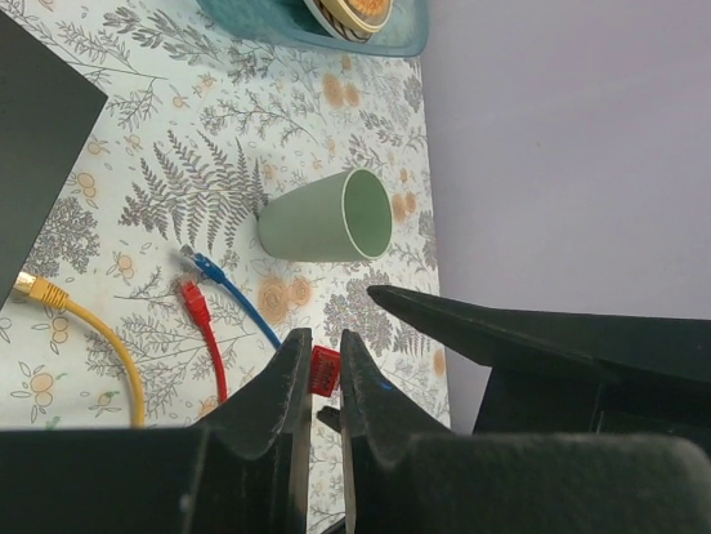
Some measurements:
The distance from the camera to the spot at <320, 5> is 51.3 centimeters.
Measured point to point, the spot at <156, 223> and the spot at <613, 121> are 61.4 centimeters apart.
For the spot at <156, 223> versus the spot at <71, 160>, the deeper object is the spot at <156, 223>.
The direct distance between the spot at <320, 5> and the spot at <71, 160> works out to 32.4 centimeters.
The spot at <536, 488> is at a depth of 3.2 centimeters.
The range from the camera to the spot at <217, 156> is 42.6 centimeters.
Between the spot at <217, 156> and the spot at <406, 390>, the distance is 39.5 centimeters.
